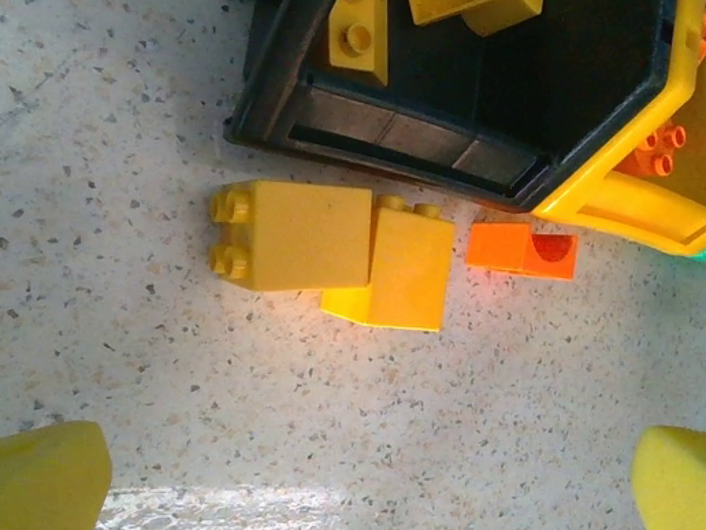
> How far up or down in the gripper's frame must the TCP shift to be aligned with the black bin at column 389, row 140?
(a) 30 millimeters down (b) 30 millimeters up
(b)
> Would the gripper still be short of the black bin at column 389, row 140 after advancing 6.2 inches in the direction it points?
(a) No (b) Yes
(a)
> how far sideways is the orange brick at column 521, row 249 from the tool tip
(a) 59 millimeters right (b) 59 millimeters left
(a)
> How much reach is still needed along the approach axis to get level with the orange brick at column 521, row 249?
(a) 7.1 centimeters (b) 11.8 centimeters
(b)
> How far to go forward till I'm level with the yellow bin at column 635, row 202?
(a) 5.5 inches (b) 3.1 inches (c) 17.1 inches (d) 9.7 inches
(a)
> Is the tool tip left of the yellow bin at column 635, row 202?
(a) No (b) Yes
(b)
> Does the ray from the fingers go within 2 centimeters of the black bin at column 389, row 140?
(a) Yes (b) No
(b)
